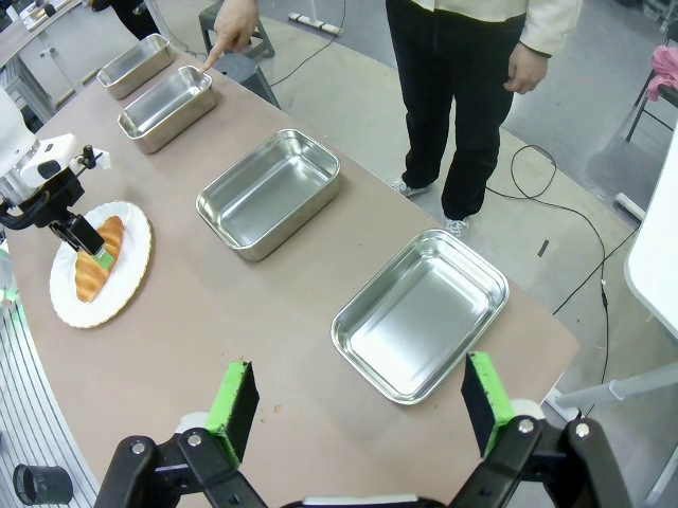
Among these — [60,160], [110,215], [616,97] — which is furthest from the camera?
[616,97]

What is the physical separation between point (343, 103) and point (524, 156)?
3.187 feet

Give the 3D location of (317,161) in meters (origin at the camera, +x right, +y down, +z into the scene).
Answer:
(-0.033, -0.145, 0.541)

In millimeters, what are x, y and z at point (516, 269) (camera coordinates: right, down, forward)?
(697, 31, 1401)

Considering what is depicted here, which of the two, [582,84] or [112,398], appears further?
[582,84]

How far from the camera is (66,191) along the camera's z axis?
427 mm

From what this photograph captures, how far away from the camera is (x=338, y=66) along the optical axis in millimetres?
2064

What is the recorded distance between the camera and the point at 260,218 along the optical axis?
54.0 centimetres

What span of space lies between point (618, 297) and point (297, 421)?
1.468m

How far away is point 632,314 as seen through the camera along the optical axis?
1.230 meters

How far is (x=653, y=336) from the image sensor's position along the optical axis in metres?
1.173

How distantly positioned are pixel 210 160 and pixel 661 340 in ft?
5.652

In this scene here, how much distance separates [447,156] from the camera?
5.522 ft

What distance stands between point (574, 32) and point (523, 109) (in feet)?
3.922

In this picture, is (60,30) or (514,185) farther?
(60,30)

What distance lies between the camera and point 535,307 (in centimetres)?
43.7

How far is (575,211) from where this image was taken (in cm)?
146.4

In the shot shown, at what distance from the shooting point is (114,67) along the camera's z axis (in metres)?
0.756

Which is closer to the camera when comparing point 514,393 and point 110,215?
point 514,393

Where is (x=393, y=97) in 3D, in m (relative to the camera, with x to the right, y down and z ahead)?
(0.286, -0.870, 1.892)

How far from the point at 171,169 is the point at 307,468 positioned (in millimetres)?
521

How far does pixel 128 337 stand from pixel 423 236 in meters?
0.426

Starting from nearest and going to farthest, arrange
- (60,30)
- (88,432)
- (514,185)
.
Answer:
(88,432), (514,185), (60,30)
